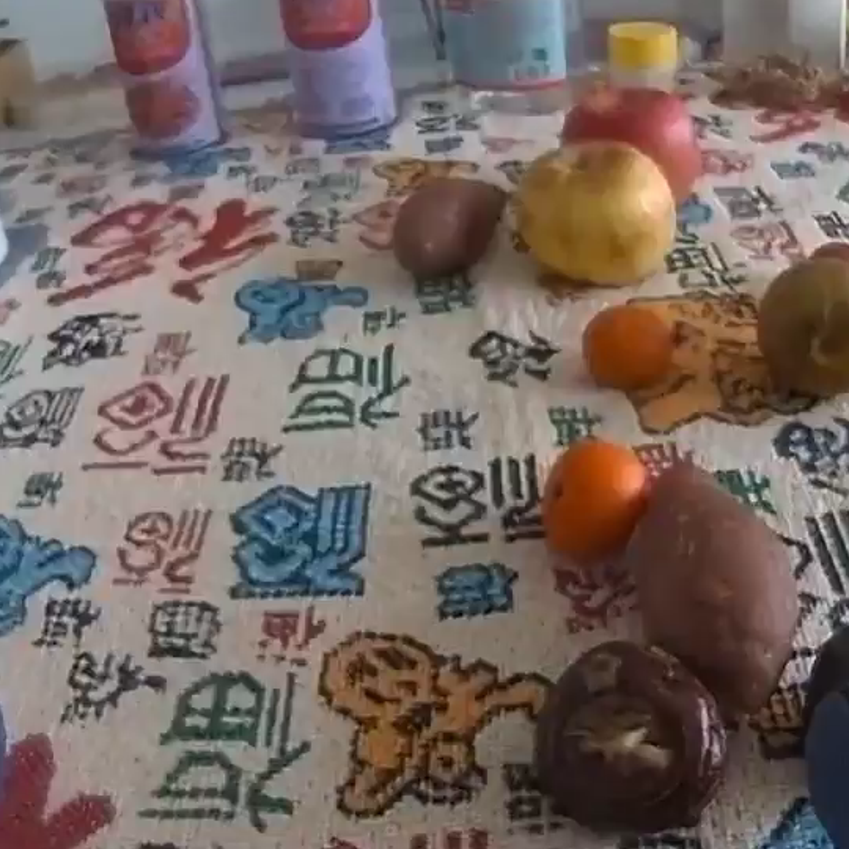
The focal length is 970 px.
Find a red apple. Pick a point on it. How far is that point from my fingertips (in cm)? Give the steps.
Where the fingertips would meet: at (396, 661), depth ≈ 13.1 cm
Red apple: at (634, 117), depth ≈ 41.8 cm
Ahead = object depth − fingertip depth = 41.8 − 13.1 = 28.7 cm
Right of the fingertips ≈ 10.7 cm
Down from the fingertips ≈ -16.7 cm
Distance = √(ahead² + right² + down²) = √(28.7² + 10.7² + (-16.7)²) = 34.9 cm
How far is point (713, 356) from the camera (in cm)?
34.3
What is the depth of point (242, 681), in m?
0.248
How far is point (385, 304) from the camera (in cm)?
40.4
